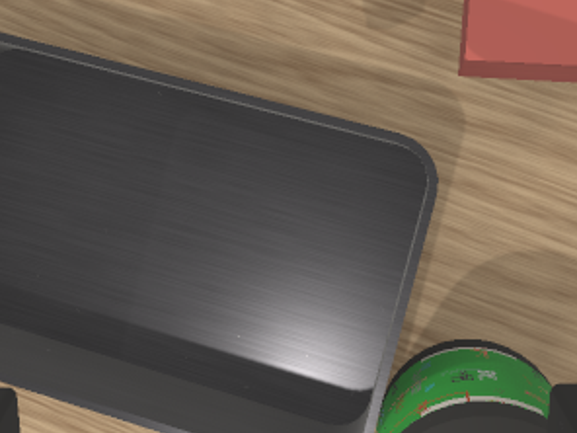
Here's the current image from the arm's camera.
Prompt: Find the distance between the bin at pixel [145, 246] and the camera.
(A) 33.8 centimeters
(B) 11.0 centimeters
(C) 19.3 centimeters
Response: A

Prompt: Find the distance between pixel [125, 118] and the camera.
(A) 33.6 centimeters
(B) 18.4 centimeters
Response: A

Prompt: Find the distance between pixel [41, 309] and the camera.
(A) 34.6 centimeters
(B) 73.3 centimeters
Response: A

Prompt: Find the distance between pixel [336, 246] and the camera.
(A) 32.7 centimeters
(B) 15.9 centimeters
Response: A

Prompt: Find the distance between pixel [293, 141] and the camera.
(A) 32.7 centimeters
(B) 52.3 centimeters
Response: A

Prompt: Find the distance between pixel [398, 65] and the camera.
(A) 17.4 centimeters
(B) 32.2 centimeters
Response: B

